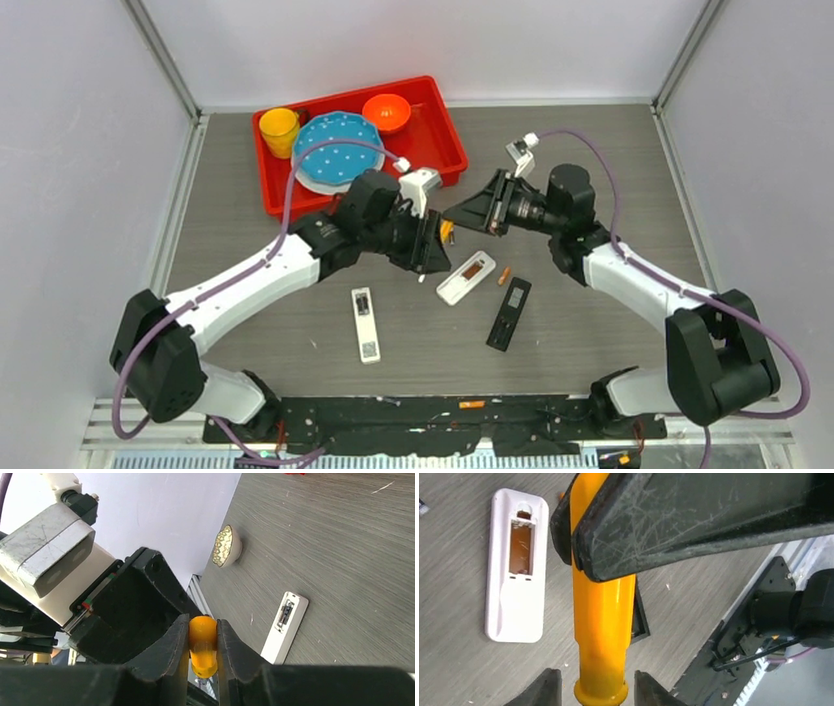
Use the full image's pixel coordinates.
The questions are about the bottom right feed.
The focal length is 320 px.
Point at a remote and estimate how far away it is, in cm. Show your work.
Location: (514, 594)
Opposite edges: (513, 642), (521, 491)
Size in the image = sqrt((521 - 513)**2 + (642 - 491)**2) = 151 px
Actual size ~ 13.1 cm
Distance = focal length * actual size / size in the image = 320 * 13.1 / 151 = 27.8 cm
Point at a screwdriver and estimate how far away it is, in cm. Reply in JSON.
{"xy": [603, 627], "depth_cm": 9.3}
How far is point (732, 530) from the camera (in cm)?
8.5
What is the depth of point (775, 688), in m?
0.51
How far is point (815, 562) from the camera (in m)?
0.54
